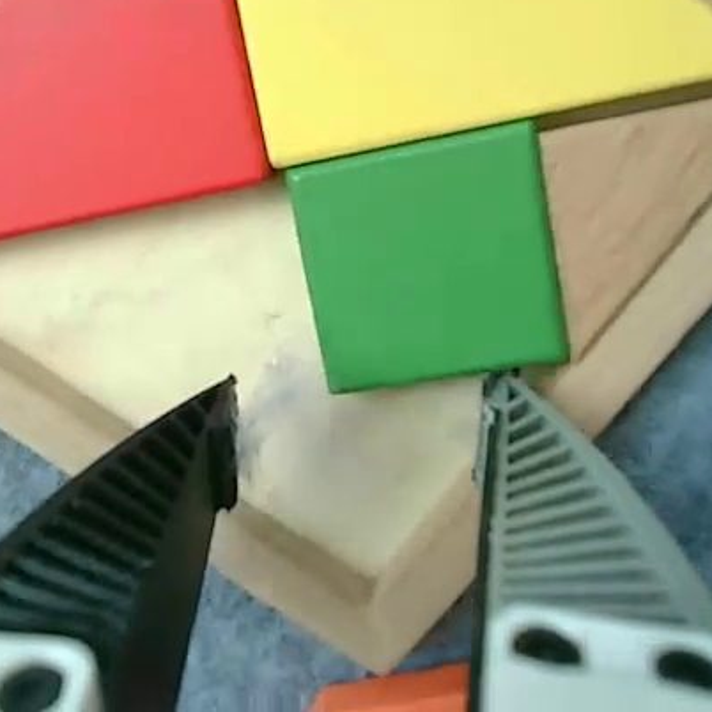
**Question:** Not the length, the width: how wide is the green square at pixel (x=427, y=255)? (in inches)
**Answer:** Approx. 1.6 in

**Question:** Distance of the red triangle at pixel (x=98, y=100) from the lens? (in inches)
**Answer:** Approx. 5.5 in

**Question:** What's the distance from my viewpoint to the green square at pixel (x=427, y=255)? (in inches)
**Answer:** Approx. 5.3 in

